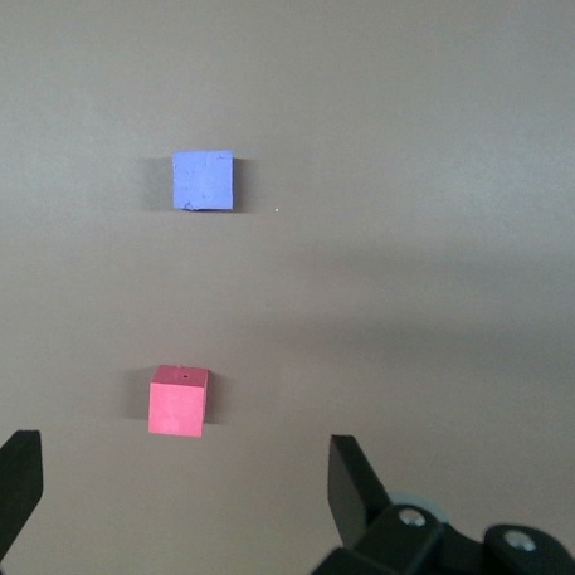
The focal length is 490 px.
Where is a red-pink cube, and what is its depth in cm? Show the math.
Position in the image: (178, 399)
Opposite edges: (174, 434), (180, 367)
Size in pixels = sqrt((180 - 174)^2 + (434 - 367)^2) = 67 px
Actual size: about 7.7 cm
Distance from the camera = focal length * actual size / size in pixels = 490 * 7.7 / 67 = 56.3 cm
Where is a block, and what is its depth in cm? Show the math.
Position in the image: (203, 173)
Opposite edges: (174, 180), (232, 180)
Size in pixels = 232 - 174 = 58 px
Actual size: about 6.0 cm
Distance from the camera = focal length * actual size / size in pixels = 490 * 6.0 / 58 = 50.7 cm
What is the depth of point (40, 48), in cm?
54.3
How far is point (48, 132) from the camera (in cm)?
55.7
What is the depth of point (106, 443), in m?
0.613
